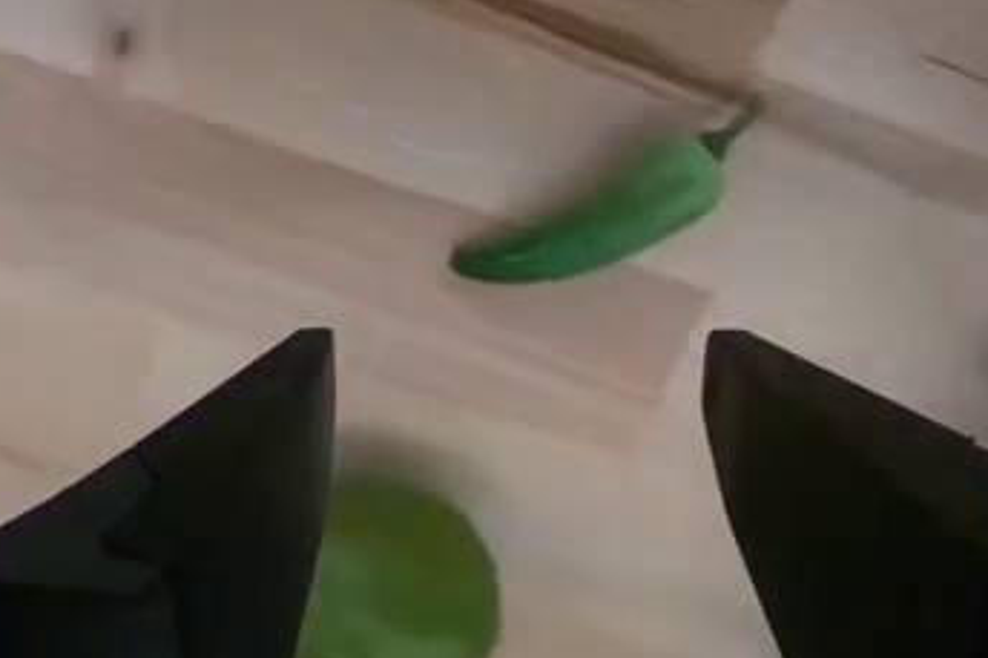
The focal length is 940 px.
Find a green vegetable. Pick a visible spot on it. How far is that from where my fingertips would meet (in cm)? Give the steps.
Where the fingertips would meet: pixel (543, 378), depth ≈ 10.9 cm
Green vegetable: pixel (662, 196), depth ≈ 16.6 cm
Forward = object depth − fingertip depth = 16.6 − 10.9 = 5.7 cm
Right of the fingertips ≈ 2.7 cm
Down from the fingertips ≈ -2.2 cm
Distance = √(forward² + right² + down²) = √(5.7² + 2.7² + (-2.2)²) = 6.7 cm
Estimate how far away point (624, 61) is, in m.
0.17
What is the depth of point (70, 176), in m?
0.18
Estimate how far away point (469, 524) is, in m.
0.19
